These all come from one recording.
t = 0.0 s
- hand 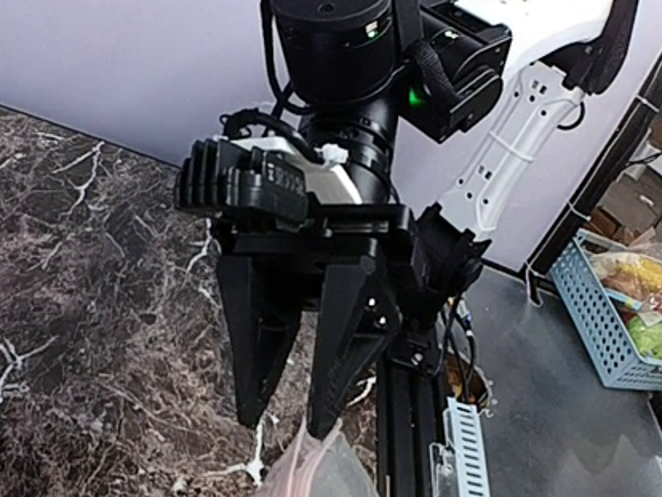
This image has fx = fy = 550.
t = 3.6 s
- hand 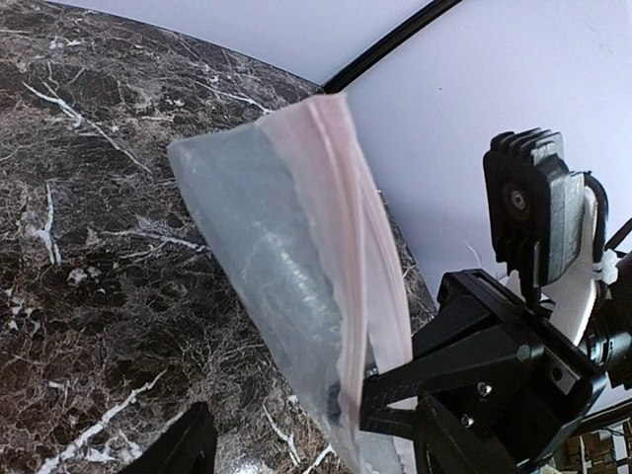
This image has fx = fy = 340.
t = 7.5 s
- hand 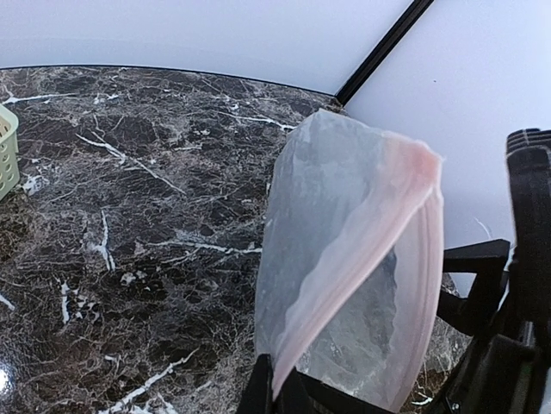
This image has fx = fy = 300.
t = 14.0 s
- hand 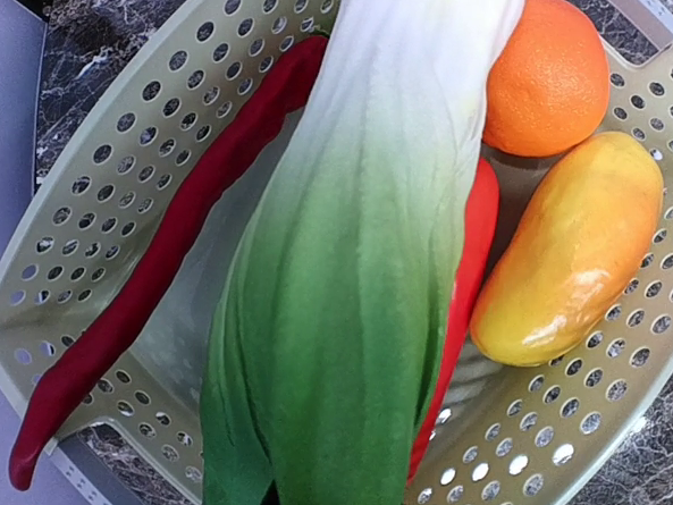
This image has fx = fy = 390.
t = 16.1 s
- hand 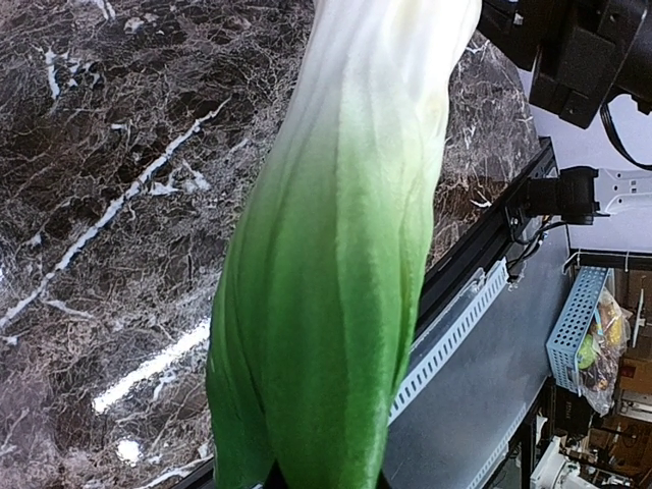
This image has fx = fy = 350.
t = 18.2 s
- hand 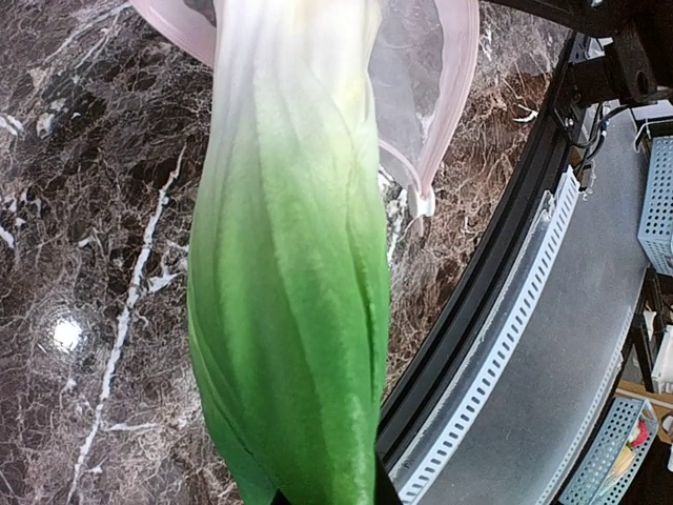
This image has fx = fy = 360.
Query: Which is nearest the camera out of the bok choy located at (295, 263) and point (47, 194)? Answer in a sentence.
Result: Between the bok choy located at (295, 263) and point (47, 194), the one that comes first in depth is the bok choy located at (295, 263).
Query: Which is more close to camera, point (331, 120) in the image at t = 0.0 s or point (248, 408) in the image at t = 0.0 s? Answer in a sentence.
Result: Comparing how far point (331, 120) in the image at t = 0.0 s and point (248, 408) in the image at t = 0.0 s are from the camera, the nearer is point (248, 408) in the image at t = 0.0 s.
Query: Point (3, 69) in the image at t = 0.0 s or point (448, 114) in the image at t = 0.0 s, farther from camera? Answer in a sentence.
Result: Checking point (3, 69) in the image at t = 0.0 s against point (448, 114) in the image at t = 0.0 s, the farther from the camera turns out to be point (3, 69) in the image at t = 0.0 s.
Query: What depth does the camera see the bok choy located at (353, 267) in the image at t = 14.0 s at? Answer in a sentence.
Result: The distance between the lens and the bok choy located at (353, 267) in the image at t = 14.0 s is 6.5 cm.
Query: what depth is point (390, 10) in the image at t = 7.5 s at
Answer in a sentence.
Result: The camera is separated from point (390, 10) in the image at t = 7.5 s by 59.5 cm.
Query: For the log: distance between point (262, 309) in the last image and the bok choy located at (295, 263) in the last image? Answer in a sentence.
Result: Taking depth into account, point (262, 309) in the last image and the bok choy located at (295, 263) in the last image are 1.0 cm apart.
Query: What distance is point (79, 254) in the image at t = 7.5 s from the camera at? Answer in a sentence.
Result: The estimated depth of point (79, 254) in the image at t = 7.5 s from the camera is 25.3 cm.
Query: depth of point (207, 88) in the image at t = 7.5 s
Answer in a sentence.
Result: In camera coordinates, point (207, 88) in the image at t = 7.5 s has a depth of 50.6 cm.
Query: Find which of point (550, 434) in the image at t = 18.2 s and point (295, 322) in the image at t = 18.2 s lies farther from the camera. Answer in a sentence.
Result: Of the two, point (550, 434) in the image at t = 18.2 s and point (295, 322) in the image at t = 18.2 s, the farther is point (550, 434) in the image at t = 18.2 s.
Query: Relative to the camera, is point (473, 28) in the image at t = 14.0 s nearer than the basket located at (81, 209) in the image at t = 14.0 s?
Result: Yes
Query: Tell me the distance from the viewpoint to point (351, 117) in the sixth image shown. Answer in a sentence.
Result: Relative to the camera, point (351, 117) in the sixth image shown sits at a depth of 7.4 cm.
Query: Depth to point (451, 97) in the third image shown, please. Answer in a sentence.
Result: The distance between the lens and point (451, 97) in the third image shown is 58.5 cm.
